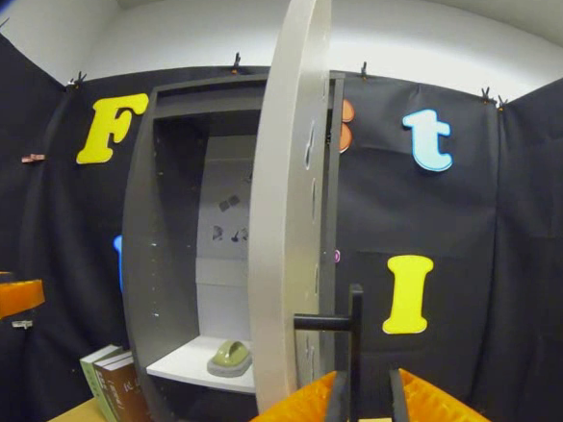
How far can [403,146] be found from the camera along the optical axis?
204 mm

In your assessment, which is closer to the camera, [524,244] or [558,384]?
[558,384]

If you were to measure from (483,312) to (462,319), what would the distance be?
2.1 centimetres

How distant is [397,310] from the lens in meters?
0.194

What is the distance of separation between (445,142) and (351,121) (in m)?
0.075

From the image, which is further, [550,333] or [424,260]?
[424,260]

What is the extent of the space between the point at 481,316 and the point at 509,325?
0.089 feet

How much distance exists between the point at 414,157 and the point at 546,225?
4.30 inches

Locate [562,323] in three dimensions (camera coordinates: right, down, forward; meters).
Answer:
(0.164, 0.077, 0.115)

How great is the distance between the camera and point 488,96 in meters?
0.213

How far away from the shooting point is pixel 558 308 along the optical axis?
0.400ft

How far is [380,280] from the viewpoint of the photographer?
197 mm

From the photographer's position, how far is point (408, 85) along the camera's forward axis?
8.39 inches

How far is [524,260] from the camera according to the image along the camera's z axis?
162 mm

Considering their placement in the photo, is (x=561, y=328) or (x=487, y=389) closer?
(x=561, y=328)

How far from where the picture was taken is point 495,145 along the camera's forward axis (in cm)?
20.5

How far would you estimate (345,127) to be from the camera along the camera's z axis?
0.206 metres

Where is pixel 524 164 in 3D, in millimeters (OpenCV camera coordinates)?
(174, -43, 173)

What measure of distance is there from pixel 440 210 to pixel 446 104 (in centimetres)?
10.2

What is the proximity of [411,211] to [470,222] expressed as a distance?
51mm

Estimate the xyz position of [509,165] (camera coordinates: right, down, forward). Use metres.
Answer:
(0.174, -0.045, 0.190)
